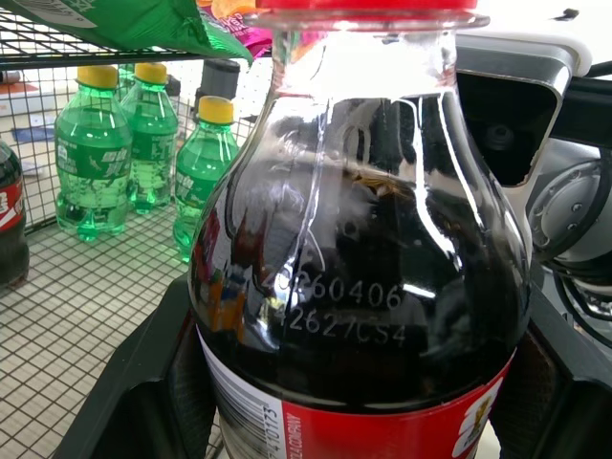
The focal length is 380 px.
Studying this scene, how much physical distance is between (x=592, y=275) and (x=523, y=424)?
21.0 centimetres

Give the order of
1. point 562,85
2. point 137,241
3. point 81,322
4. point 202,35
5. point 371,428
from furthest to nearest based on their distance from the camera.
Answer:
point 137,241 → point 81,322 → point 202,35 → point 562,85 → point 371,428

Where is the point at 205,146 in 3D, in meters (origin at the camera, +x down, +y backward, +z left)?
(-0.070, -0.314, 0.084)

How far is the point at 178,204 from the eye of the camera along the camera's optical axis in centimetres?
33.6

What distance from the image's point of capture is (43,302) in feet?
0.96

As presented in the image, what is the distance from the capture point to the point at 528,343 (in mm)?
65

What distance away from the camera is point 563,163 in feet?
0.65

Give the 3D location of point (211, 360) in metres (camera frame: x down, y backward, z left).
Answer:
(0.022, -0.063, 0.016)

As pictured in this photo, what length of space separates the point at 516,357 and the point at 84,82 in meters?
0.34

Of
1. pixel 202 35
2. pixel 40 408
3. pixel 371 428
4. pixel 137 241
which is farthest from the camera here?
pixel 137 241

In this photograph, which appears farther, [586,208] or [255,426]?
[586,208]

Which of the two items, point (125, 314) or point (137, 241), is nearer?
point (125, 314)

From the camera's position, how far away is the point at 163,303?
7.3 cm

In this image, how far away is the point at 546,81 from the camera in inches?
3.71

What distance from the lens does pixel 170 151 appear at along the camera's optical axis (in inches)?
15.59

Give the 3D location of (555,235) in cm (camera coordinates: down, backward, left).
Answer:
(0.3, -20.4, -13.6)

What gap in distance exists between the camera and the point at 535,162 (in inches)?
4.27

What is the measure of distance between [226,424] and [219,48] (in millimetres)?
164

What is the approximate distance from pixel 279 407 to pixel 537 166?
0.330 feet

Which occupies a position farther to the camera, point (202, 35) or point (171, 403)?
point (202, 35)

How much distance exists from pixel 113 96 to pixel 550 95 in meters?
0.32

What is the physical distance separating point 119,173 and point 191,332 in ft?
1.03

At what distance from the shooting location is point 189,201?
0.33 meters
